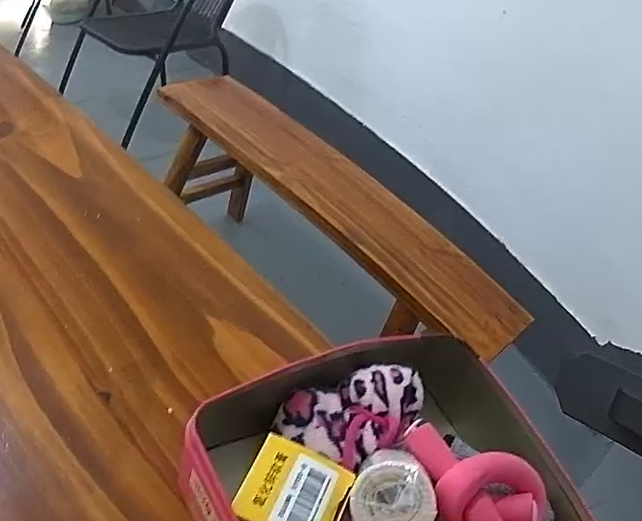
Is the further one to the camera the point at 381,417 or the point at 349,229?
the point at 349,229

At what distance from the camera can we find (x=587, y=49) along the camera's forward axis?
3.909 ft

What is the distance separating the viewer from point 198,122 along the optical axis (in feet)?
3.798

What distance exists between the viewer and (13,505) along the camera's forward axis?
20.9 cm

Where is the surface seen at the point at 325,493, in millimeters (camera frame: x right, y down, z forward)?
(2, 98, 207)

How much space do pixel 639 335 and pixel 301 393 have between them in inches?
52.19

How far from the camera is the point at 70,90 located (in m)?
2.022

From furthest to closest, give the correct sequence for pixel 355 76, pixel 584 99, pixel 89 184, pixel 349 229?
1. pixel 355 76
2. pixel 584 99
3. pixel 349 229
4. pixel 89 184

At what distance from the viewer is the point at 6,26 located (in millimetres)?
2479

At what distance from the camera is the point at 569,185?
4.351 ft

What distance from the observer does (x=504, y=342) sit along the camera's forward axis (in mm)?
888

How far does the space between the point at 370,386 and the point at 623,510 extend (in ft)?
3.729

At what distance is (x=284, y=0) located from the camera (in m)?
1.933

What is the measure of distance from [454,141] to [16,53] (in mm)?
2088

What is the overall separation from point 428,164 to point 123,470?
5.060 feet

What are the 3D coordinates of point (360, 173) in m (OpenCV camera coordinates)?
(0.084, -0.195, 1.152)

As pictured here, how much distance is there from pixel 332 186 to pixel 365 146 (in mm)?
806

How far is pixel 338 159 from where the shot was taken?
46.04 inches

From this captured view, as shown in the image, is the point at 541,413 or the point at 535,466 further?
the point at 541,413

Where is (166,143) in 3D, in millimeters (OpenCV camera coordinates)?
(-553, -453, 1856)

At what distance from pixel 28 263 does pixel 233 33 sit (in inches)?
85.05

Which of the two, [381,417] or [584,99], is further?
[584,99]

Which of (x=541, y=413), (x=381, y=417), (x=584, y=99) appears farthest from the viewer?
(x=541, y=413)
